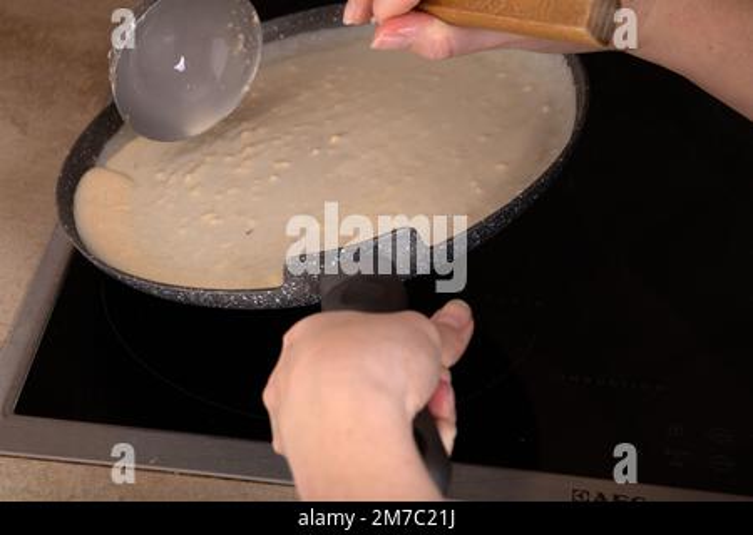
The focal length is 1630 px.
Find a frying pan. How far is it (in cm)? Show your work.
Position in the image: (308, 283)
Edges: (57, 188), (489, 238)
Apparent size = sqrt((489 - 57)^2 + (238 - 188)^2) = 435 px
Real size: about 22.0 cm
Depth = focal length * real size / apparent size = 1630 * 22.0 / 435 = 82.4 cm
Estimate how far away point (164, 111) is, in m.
0.956
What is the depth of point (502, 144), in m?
0.953
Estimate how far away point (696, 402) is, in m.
0.840
